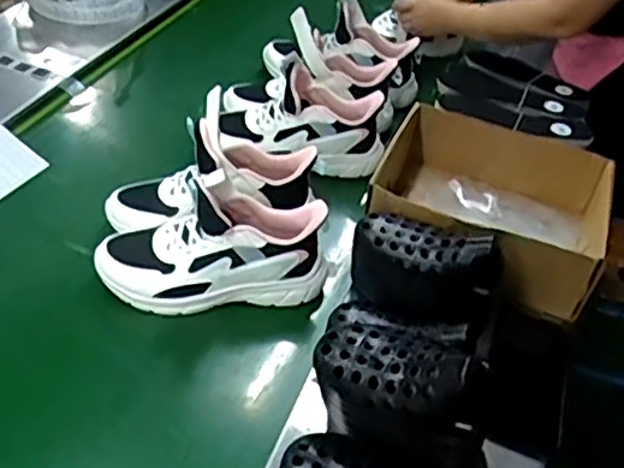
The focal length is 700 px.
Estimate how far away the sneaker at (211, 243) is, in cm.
80.9
